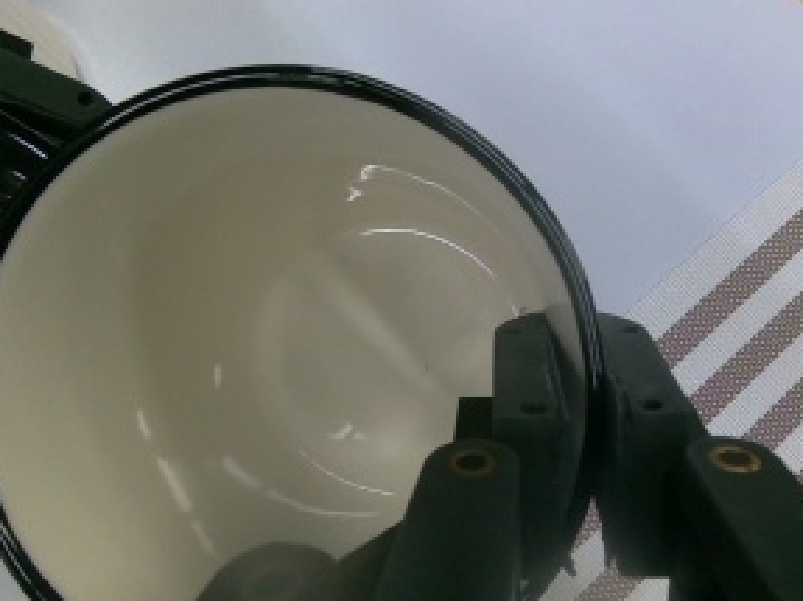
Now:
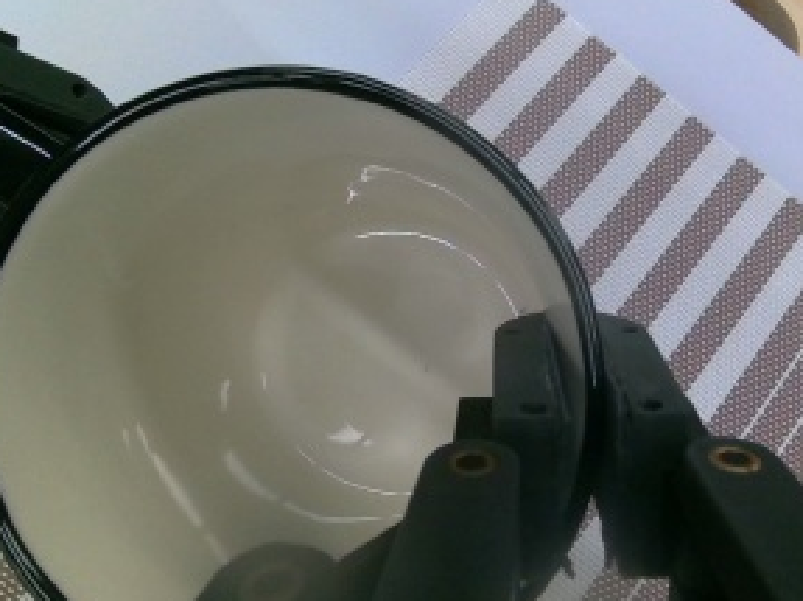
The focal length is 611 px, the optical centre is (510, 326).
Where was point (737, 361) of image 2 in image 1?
out of view
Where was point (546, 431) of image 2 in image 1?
on the gripper
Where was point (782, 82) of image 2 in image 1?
out of view
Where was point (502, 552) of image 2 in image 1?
on the gripper
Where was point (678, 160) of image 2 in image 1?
out of view
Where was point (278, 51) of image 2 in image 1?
[598, 206]
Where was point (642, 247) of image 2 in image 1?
out of view
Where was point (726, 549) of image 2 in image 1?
on the gripper
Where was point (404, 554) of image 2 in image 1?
on the gripper
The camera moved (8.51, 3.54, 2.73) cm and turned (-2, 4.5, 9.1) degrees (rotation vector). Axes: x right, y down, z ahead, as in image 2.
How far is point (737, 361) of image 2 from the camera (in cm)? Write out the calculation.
In image 1: out of view, so can't triangulate
Depth ≈ 20.3 cm
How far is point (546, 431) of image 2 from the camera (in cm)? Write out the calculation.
In image 1: it moves with the camera, so can't triangulate
Depth ≈ 7.6 cm
